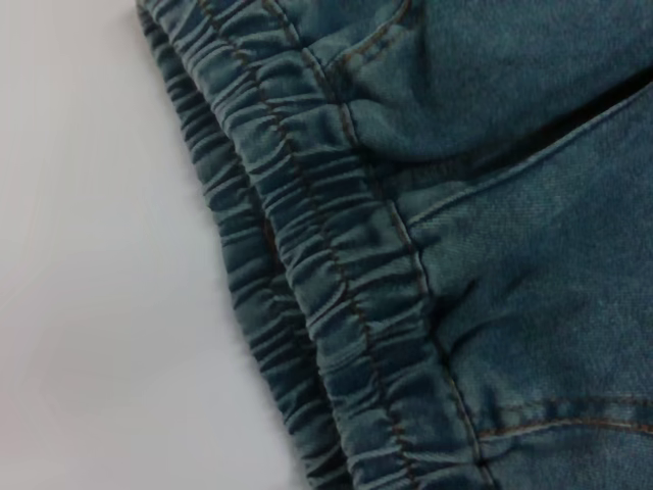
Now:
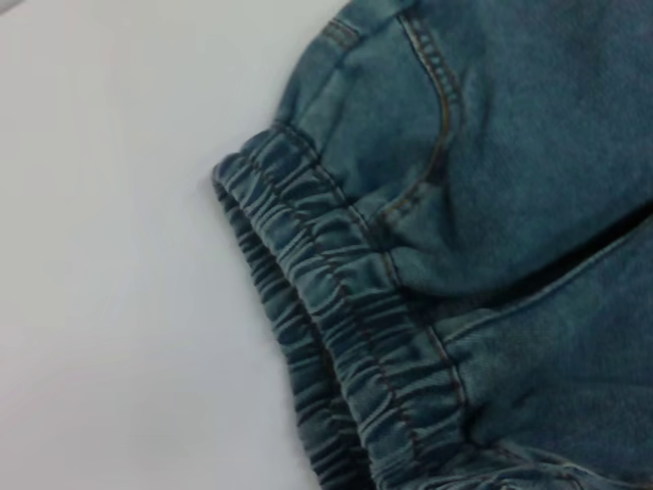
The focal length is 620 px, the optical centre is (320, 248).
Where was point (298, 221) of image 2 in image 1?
[240, 61]
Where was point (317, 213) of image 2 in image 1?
[264, 55]
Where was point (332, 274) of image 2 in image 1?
[277, 125]
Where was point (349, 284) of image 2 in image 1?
[297, 138]
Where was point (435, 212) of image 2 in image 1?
[406, 59]
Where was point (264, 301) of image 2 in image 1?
[196, 160]
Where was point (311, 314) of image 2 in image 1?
[249, 173]
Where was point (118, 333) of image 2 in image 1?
[19, 191]
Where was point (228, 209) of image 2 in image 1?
[155, 46]
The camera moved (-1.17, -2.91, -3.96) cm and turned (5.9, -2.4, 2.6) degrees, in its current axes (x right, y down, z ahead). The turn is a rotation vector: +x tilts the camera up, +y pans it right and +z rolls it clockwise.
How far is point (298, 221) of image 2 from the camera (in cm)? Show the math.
Same point in image 1: (240, 61)
Lens distortion: small
Without the rotation = (240, 61) rotated by (-5.9, 2.4, -2.6) degrees = (261, 133)
Shift in y = 133 - 221 = -88 px
Pixels from centre = 133 - 248 = -115 px
Depth = (focal length * move down - pixels from centre * move ahead) / shift = (620 * (-2.91) - (-115) * (-3.96)) / (-88) = (-1804.2 - 455.4) / (-88) = -2259.6 / (-88) = 25.7 cm
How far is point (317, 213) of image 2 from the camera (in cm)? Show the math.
Same point in image 1: (264, 55)
Lens distortion: small
Without the rotation = (264, 55) rotated by (-5.9, 2.4, -2.6) degrees = (284, 126)
Shift in y = 126 - 213 = -87 px
Pixels from centre = 126 - 248 = -122 px
Depth = (focal length * move down - pixels from centre * move ahead) / shift = (620 * (-2.91) - (-122) * (-3.96)) / (-87) = (-1804.2 - 483.12) / (-87) = -2287.32 / (-87) = 26.3 cm
